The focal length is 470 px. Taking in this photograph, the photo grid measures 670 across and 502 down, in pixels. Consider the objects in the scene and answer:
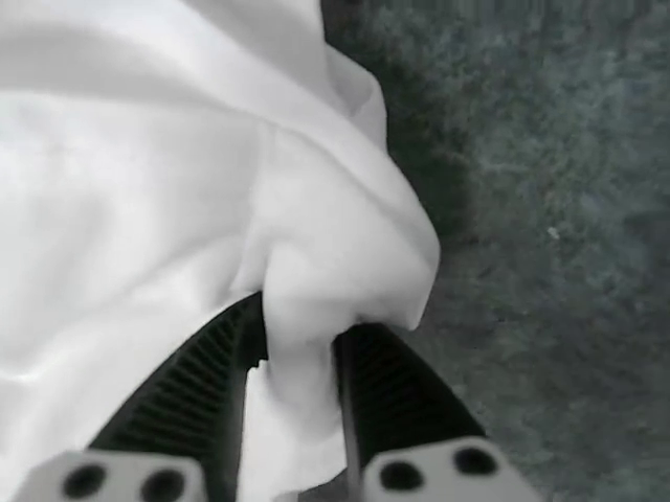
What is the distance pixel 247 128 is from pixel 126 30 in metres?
0.03

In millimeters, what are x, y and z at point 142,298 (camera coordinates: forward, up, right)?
(133, -15, -52)

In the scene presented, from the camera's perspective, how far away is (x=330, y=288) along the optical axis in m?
0.12

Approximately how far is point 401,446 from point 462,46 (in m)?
0.07

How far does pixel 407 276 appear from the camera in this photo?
0.374 ft

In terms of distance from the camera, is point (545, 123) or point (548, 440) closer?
point (545, 123)

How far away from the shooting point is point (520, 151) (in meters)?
0.10

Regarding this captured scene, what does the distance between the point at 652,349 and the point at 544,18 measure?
3.24 inches

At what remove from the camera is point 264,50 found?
99mm

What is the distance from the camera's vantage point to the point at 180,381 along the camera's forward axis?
3.75 inches

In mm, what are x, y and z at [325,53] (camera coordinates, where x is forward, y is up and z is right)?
(97, 39, -1)

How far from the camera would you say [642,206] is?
0.10 metres

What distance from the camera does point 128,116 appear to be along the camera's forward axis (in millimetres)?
113

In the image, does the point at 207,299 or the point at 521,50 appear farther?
the point at 207,299

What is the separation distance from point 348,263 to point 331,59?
0.150 feet

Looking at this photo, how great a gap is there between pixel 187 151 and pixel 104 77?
0.03m

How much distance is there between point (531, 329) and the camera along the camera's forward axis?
0.391ft

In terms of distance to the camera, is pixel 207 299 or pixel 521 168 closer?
pixel 521 168

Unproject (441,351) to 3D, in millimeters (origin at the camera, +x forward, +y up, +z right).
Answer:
(127, -29, 30)

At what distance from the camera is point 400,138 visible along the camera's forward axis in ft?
0.34

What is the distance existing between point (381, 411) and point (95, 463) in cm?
4.9
